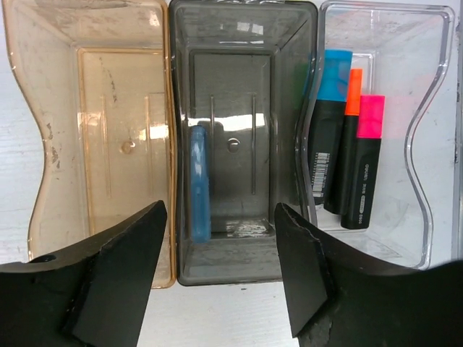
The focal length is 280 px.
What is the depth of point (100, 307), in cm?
7.8
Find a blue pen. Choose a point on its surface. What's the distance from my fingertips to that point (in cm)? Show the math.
Where the fingertips would meet: pixel (219, 209), depth ≈ 14.9 cm
Blue pen: pixel (198, 159), depth ≈ 19.6 cm
Ahead = object depth - fingertip depth = 19.6 - 14.9 = 4.7 cm
Right of the fingertips ≈ -1.7 cm
Down from the fingertips ≈ -2.9 cm
Straight-line distance = sqrt(ahead^2 + right^2 + down^2) = sqrt(4.7^2 + (-1.7)^2 + (-2.9)^2) = 5.8 cm
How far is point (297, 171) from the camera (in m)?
0.194
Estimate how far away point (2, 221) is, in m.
0.214
